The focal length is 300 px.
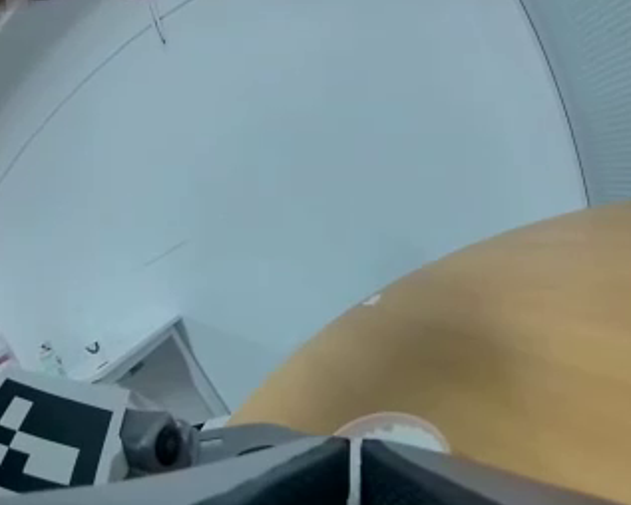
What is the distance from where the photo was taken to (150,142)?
1427mm

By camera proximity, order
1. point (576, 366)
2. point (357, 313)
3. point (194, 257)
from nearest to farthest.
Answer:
point (576, 366) < point (357, 313) < point (194, 257)

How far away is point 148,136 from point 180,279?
74.9 centimetres

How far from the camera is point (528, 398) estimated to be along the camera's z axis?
0.584 feet

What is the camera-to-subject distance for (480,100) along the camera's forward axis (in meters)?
1.083

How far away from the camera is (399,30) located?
1.106 m

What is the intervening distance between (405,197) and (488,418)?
1146 millimetres

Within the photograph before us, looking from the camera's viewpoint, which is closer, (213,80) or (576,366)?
(576,366)

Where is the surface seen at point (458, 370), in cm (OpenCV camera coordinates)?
(13.7, 11.3, 25.1)

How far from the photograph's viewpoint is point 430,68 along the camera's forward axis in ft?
3.644

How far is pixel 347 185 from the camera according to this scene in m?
1.280

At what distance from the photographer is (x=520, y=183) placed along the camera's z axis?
1.102 meters

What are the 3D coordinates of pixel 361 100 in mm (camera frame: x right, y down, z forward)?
(179, -646, 1200)

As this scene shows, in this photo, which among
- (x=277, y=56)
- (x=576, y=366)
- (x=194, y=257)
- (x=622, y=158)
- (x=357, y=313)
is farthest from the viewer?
(x=194, y=257)

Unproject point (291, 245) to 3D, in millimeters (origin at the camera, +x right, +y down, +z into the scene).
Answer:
(-110, -33, 1381)

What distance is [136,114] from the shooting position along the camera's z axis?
4.643 feet

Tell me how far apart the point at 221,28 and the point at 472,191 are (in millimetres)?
1373

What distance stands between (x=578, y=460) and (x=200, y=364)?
5.883 feet

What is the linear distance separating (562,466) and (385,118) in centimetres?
129.1

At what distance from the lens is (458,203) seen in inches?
46.94

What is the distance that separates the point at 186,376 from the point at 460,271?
5.549 feet

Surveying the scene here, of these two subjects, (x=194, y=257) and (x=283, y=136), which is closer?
(x=283, y=136)

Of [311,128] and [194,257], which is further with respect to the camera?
[194,257]
